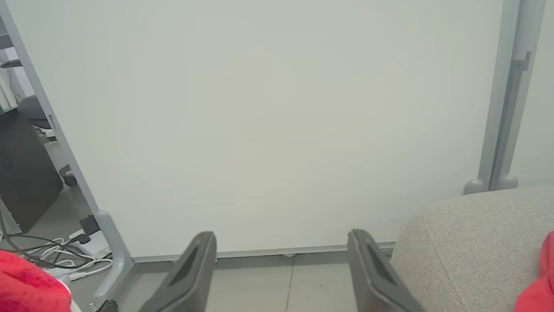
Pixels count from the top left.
nearer item, the point at (424, 80) vs the point at (486, 305) = The point at (486, 305)
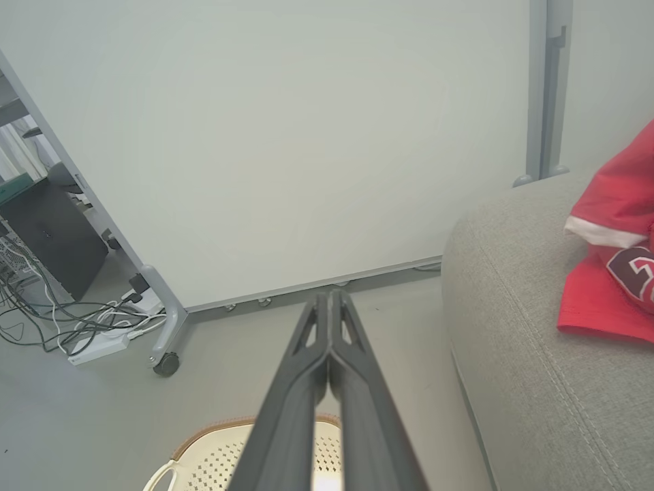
nearer item, the point at (446, 192) vs the point at (532, 419) = The point at (532, 419)
